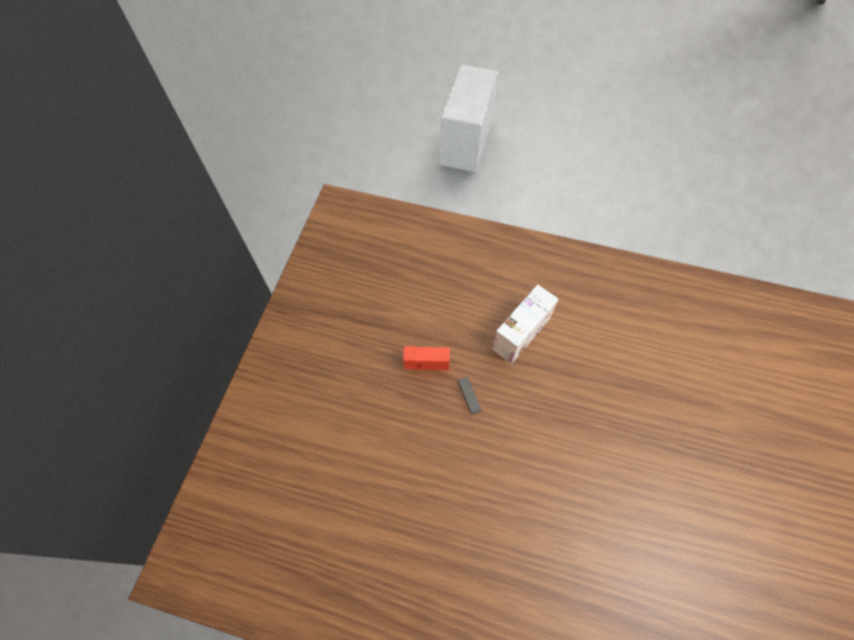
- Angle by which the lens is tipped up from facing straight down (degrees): 27 deg
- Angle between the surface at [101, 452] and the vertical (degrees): 0 deg
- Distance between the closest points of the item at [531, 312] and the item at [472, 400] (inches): 2.3 inches
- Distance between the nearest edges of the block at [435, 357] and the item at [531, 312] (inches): 2.5 inches
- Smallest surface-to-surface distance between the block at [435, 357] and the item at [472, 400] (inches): 0.8 inches
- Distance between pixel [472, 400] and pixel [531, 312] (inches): 5.8 inches
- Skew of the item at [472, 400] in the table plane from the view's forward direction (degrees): 20 deg
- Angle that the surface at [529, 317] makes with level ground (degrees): 0 deg
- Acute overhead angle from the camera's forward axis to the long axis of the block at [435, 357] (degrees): 88 deg
